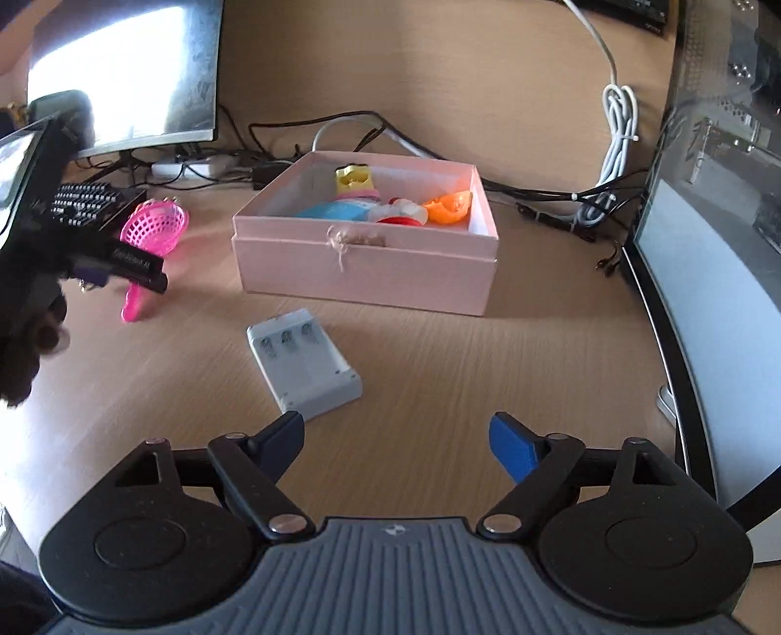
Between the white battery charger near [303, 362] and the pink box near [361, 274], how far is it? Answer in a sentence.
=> The pink box near [361, 274] and the white battery charger near [303, 362] are 8.2 cm apart.
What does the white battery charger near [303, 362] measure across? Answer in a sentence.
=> The white battery charger near [303, 362] measures 4.9 cm across.
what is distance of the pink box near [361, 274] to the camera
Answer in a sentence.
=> Judging by eye, the pink box near [361, 274] is 26.1 cm from the camera.
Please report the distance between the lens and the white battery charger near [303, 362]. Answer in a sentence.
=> The estimated depth of the white battery charger near [303, 362] from the camera is 21.4 cm.
